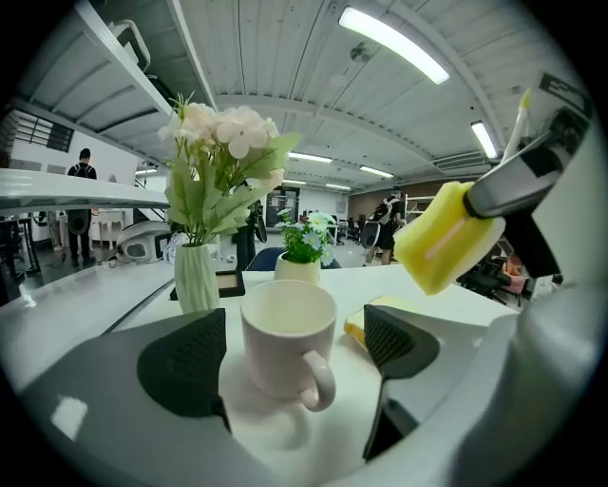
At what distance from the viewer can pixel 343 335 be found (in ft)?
0.594

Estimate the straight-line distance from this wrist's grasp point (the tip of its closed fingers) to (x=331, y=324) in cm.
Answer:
2.2

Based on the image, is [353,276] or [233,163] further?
[353,276]

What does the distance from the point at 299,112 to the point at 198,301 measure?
277.3 centimetres

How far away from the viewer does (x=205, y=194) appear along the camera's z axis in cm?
12.6

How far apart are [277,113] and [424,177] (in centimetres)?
434.5

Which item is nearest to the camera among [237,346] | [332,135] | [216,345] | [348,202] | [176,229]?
[216,345]

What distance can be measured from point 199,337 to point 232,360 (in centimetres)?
10.1

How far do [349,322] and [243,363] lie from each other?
13.9 cm

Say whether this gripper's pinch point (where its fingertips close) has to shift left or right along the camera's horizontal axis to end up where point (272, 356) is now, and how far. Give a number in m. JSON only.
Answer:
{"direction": "left", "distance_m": 0.028}

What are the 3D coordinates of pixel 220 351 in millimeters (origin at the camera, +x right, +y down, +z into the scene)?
(-62, 86, 86)

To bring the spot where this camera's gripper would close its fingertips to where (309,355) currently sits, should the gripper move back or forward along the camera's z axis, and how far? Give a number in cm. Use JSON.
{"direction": "back", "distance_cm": 3.1}

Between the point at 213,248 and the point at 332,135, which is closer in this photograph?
the point at 213,248

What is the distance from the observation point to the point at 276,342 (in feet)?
0.261

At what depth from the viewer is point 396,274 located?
43.2 cm

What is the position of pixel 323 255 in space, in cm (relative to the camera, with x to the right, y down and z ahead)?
(3.6, 2.3, 22.8)

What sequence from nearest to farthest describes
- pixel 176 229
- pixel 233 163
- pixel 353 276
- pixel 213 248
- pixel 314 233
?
pixel 233 163 → pixel 314 233 → pixel 353 276 → pixel 176 229 → pixel 213 248

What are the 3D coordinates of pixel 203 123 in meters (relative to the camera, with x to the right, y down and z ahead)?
(-0.083, -0.101, 0.088)

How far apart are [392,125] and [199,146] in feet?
11.088

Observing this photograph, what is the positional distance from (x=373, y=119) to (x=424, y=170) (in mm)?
2677

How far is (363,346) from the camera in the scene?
0.496ft

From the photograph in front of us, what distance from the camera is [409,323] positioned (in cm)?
6.5

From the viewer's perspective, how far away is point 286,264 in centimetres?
27.3

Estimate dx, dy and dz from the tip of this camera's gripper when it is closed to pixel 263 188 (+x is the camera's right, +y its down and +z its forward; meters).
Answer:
(-0.046, -0.107, 0.031)

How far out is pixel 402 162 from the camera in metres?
3.265

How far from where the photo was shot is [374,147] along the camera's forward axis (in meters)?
2.929

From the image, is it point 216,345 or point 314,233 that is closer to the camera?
point 216,345
